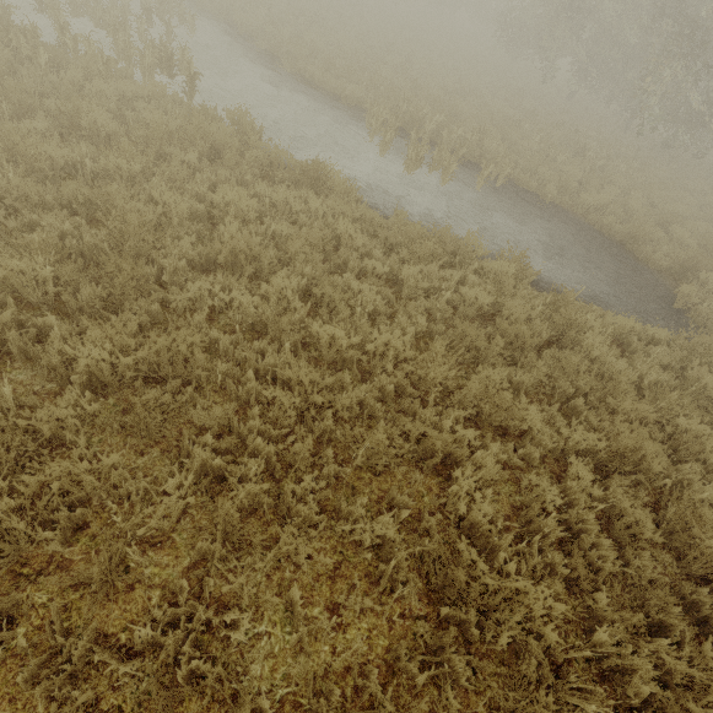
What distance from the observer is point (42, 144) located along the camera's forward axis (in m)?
5.24

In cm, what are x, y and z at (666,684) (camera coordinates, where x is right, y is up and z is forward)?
(261, -275, 338)

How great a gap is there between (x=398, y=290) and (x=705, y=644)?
203 inches

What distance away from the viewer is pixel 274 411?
431 centimetres

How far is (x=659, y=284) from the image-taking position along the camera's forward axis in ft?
31.7

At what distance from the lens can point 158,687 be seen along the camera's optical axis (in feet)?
8.01

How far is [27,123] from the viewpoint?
606 centimetres

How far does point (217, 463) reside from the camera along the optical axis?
3.43 metres

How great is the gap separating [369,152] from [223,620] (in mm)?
10686

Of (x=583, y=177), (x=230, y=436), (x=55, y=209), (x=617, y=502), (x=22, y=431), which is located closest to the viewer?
(x=22, y=431)

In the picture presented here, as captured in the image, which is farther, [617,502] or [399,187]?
[399,187]

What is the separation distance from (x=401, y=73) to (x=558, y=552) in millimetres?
16995

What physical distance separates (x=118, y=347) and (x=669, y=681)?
571 cm

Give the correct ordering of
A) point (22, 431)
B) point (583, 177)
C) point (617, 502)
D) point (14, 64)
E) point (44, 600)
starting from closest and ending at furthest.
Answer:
point (44, 600) → point (22, 431) → point (617, 502) → point (14, 64) → point (583, 177)

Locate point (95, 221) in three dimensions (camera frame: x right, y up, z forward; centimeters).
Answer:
(-375, 194, 556)

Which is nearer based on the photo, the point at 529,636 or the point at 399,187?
the point at 529,636

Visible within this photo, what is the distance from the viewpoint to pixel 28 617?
271 cm

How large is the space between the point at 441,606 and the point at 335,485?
1.39 m

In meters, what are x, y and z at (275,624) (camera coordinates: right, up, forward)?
(-0.63, -2.07, 3.08)

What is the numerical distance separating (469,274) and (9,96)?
8.25 meters

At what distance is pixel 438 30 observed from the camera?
29851 mm

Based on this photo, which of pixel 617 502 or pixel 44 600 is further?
pixel 617 502

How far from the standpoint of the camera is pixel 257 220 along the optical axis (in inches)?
239
